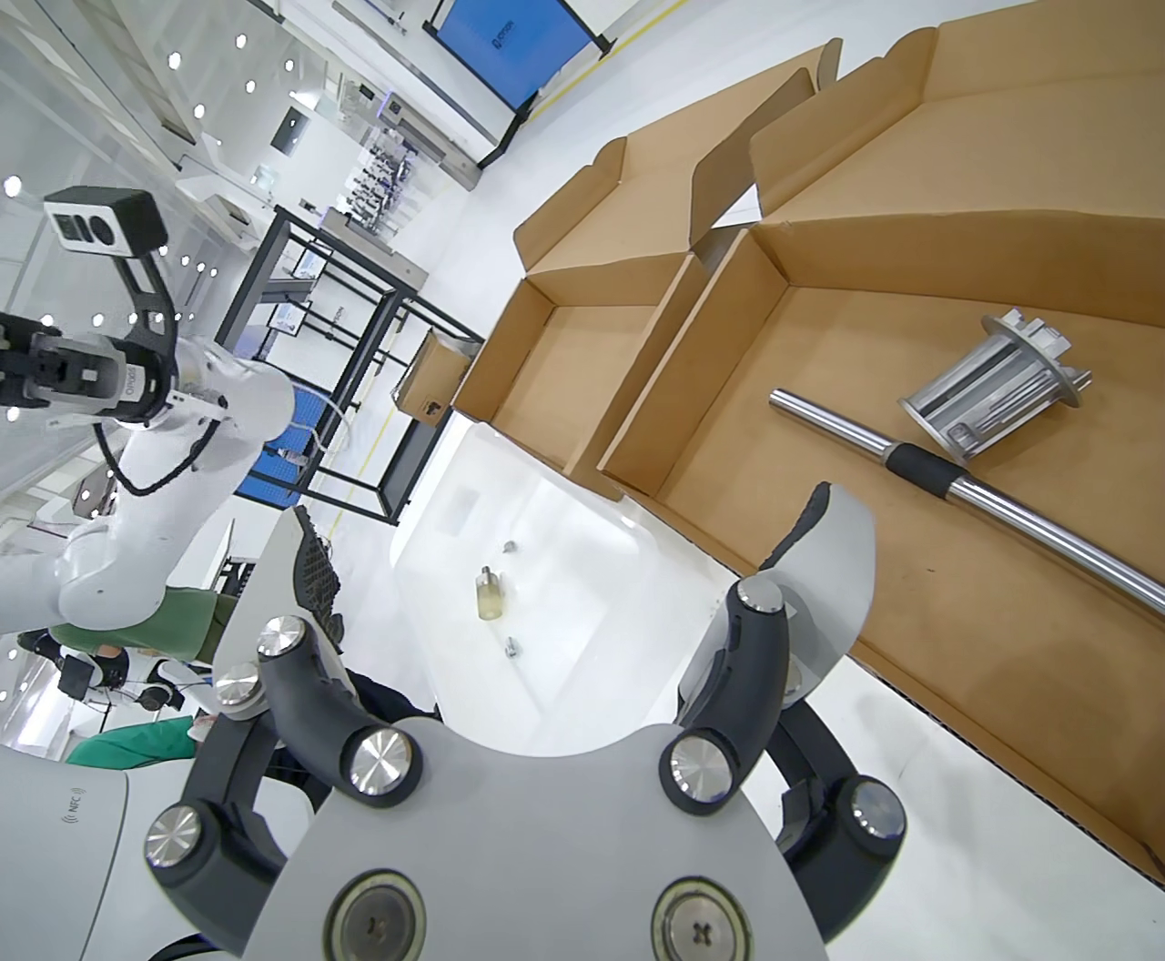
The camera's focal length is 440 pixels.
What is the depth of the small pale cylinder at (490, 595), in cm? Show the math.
True span ≈ 5.7 cm
Edge pixels: (488, 566), (492, 619)
Apparent span = √((492 - 488)² + (619 - 566)²) = 53 px
Depth = focal length · true span / apparent span = 440 · 5.7 / 53 = 47.3 cm
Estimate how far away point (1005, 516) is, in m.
0.18
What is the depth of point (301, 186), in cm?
448.2
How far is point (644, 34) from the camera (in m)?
2.64
